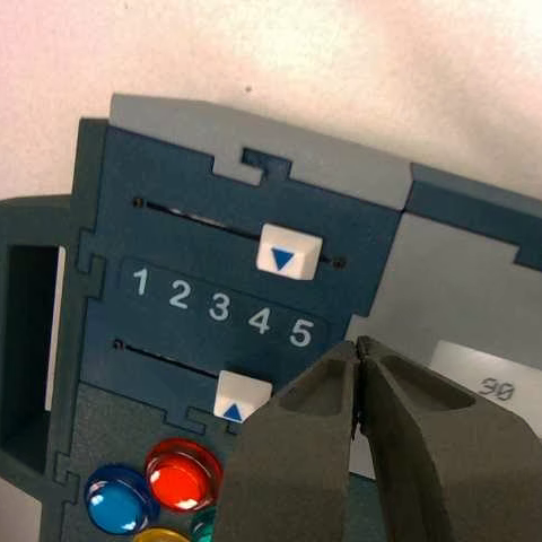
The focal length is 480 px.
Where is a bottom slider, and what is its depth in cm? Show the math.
Location: (242, 398)
Opposite edges: (235, 421), (247, 376)
Size in the image = sqrt((247 - 235)^2 + (421 - 376)^2) = 47 px
Real size ≈ 1.5 cm
Distance = focal length * real size / size in the image = 480 * 1.5 / 47 = 15.3 cm
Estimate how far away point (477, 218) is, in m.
0.15
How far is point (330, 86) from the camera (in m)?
0.23
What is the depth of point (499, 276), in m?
0.15
